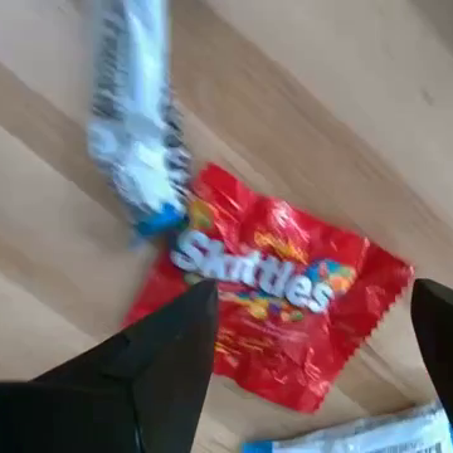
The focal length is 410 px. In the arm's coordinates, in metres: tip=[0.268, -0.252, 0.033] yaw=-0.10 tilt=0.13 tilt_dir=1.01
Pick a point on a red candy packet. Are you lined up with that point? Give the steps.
Red candy packet: pixel (312, 283)
Going straight down, the gripper lands at: (305, 252)
Gap right in the picture ≈ 0.003 m
Gap up in the picture ≈ -0.013 m
Picture right, in the arm's axes = (cos(yaw), sin(yaw)) = (cos(-0.10), sin(-0.10)) = (0.995, -0.100)
Picture up, in the arm's axes = (-sin(yaw), cos(yaw)) = (0.100, 0.995)
Move = gap right × picture right + gap up × picture up = 0.003 × (0.995, -0.100) + (-0.013) × (0.100, 0.995) = (0.002, -0.013) m
New position = tip + move = (0.268, -0.252) + (0.002, -0.013) = (0.270, -0.265) m
Length of the move = √(0.002² + (-0.013)²) = 0.013 m
Lined up (within 0.02 m)? 0.013 < 0.02, so yes
